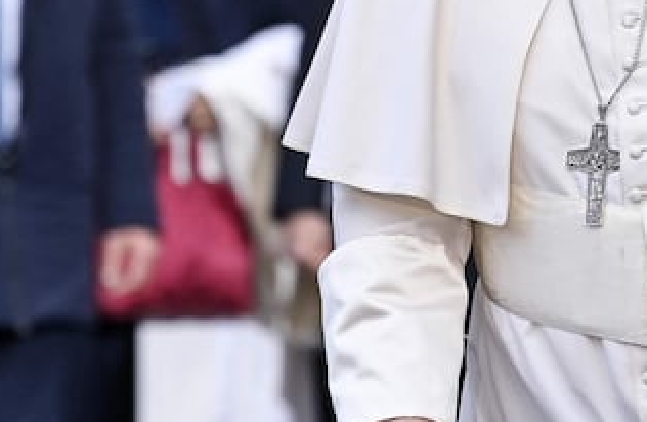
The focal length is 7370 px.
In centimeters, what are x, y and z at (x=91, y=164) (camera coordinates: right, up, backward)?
(-53, 10, -1679)

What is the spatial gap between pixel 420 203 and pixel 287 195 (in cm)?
685

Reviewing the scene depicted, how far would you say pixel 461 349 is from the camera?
10700 mm

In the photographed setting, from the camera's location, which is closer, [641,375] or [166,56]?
[641,375]

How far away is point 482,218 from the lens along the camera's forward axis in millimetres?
10682

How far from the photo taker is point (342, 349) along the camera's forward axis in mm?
10668

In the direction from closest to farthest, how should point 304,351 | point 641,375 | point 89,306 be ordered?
point 641,375, point 89,306, point 304,351

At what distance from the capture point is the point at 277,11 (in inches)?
788

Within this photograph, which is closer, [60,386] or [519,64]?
[519,64]

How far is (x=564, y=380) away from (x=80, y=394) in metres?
7.50

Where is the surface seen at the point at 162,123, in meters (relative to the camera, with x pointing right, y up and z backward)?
(-0.41, 0.22, -18.89)

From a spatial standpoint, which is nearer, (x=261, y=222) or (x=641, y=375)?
(x=641, y=375)

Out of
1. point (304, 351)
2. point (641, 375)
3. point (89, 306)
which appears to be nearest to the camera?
point (641, 375)

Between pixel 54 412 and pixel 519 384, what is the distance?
5.74 m

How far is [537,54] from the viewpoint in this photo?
1075cm

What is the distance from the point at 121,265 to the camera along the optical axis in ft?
56.0

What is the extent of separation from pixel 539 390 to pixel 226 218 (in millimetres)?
8127

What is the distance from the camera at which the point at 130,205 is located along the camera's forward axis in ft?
56.2

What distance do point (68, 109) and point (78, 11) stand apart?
12.4 inches

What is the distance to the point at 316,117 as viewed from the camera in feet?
36.9

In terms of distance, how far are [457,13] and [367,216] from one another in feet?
1.08

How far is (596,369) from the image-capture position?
10655mm

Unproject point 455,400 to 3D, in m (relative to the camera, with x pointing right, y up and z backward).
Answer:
(0.19, -0.27, -10.59)
